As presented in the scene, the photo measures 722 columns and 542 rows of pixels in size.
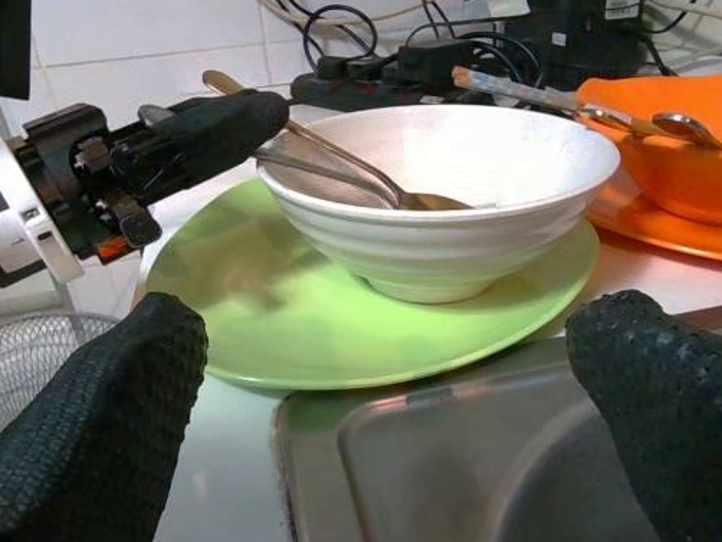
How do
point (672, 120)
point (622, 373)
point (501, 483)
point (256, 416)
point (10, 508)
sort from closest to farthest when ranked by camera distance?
point (10, 508) → point (622, 373) → point (501, 483) → point (256, 416) → point (672, 120)

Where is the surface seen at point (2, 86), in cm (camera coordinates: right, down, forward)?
(-12.5, -6.4, 20.0)

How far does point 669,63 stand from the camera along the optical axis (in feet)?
2.060

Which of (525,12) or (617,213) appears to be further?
(525,12)

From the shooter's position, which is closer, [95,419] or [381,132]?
[95,419]

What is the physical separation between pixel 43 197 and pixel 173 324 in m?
0.156

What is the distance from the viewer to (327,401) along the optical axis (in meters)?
0.214

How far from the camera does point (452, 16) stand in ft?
2.558

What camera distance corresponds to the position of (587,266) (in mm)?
271

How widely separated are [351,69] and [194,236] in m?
0.396

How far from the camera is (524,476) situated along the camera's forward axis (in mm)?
194

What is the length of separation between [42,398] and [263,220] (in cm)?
27.9

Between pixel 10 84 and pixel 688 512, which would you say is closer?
pixel 688 512

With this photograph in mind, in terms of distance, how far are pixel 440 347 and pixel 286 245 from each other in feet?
0.409

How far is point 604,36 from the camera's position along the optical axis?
633mm

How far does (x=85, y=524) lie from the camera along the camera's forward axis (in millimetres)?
62

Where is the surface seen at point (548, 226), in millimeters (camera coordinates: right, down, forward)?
(71, -17, 218)

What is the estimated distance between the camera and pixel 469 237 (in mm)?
211

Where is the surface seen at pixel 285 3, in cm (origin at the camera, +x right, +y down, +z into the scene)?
(-9.8, -34.8, 75.1)

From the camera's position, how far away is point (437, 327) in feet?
0.790

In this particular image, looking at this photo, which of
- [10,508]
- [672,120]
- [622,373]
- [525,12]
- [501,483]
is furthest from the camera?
[525,12]

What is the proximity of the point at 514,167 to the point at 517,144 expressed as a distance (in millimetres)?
13

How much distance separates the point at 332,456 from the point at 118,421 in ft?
0.433
